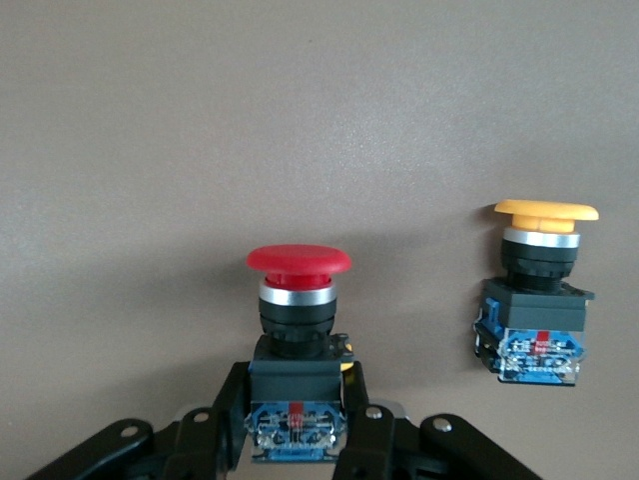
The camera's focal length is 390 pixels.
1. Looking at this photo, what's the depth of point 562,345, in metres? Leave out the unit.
0.16
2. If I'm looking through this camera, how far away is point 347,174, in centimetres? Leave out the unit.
18
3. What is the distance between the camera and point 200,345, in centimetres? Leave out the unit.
19
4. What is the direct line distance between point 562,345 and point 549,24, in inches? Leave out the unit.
6
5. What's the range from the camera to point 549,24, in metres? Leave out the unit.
0.17
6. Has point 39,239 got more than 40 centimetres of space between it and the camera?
No
